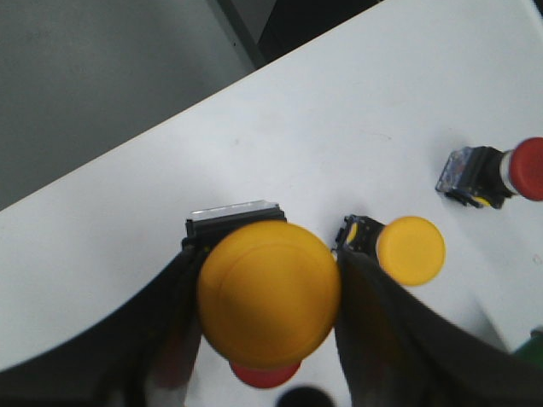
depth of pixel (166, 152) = 27.1 centimetres
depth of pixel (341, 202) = 29.6 centimetres
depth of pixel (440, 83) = 31.4 centimetres
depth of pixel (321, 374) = 28.9 centimetres
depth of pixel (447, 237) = 31.1 centimetres
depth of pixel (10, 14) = 92.9 centimetres
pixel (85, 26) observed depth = 96.0 centimetres
